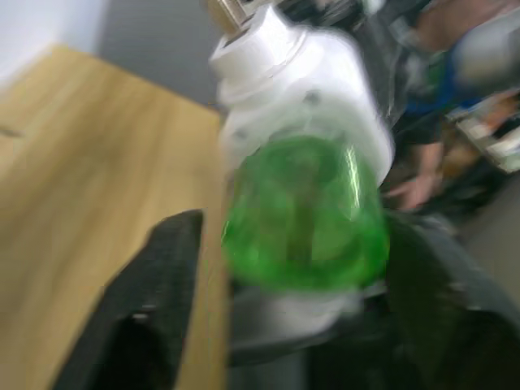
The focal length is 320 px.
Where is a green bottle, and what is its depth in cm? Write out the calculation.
Position in the image: (304, 227)
Opposite edges: (305, 135), (305, 289)
Apparent size = 289 - 135 = 154 px
True size ~ 4.0 cm
Distance = focal length * true size / apparent size = 320 * 4.0 / 154 = 8.3 cm
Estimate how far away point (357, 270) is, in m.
0.079
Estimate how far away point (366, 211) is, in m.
0.078
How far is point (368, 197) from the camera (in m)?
0.081
